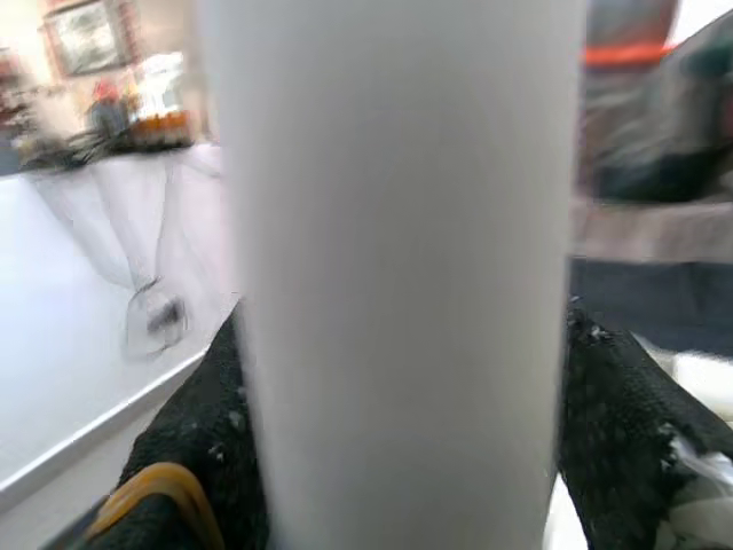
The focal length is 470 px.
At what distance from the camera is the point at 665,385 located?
63mm

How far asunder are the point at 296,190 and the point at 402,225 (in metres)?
0.01

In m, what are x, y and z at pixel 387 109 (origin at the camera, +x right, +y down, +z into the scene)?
(0.002, -0.016, 0.047)

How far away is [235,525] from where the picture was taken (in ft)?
0.20

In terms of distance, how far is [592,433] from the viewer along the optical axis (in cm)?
6.8

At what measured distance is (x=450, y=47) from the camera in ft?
0.15

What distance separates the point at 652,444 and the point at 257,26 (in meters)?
0.07

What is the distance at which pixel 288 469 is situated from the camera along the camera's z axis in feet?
0.20

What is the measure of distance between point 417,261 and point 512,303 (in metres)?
0.01

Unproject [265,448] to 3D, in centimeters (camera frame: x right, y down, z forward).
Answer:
(-1.3, 2.4, 6.2)

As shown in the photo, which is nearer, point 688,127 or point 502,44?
point 502,44

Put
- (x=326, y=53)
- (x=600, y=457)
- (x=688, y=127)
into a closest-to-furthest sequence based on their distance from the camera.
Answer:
1. (x=326, y=53)
2. (x=600, y=457)
3. (x=688, y=127)

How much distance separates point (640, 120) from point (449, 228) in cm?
104.7

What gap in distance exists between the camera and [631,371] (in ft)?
0.21

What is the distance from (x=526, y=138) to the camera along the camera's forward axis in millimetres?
50

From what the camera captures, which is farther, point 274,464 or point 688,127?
point 688,127

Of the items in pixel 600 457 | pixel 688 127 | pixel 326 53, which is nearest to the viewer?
pixel 326 53

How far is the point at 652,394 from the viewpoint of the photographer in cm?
6.1

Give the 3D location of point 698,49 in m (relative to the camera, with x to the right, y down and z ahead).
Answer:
(0.581, -0.388, 0.810)

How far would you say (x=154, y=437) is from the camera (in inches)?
2.29

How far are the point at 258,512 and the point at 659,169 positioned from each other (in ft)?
3.50
